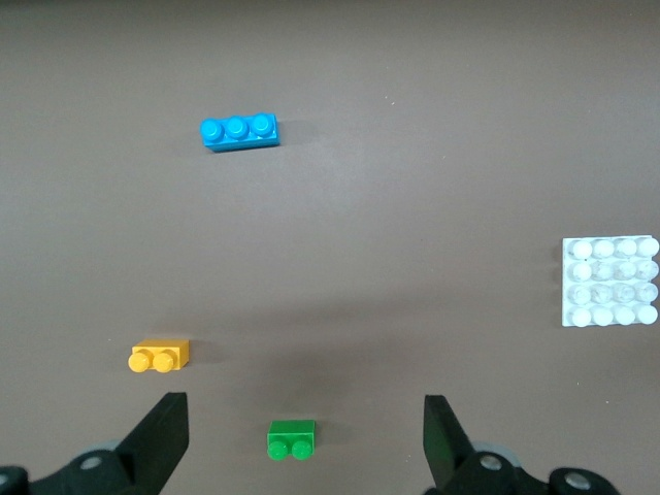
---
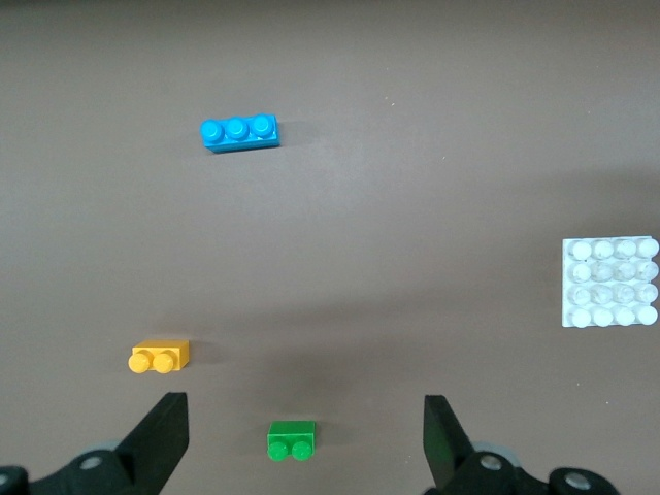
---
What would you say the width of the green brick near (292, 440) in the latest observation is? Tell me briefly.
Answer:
The green brick near (292, 440) in the latest observation is roughly 6.5 cm across.
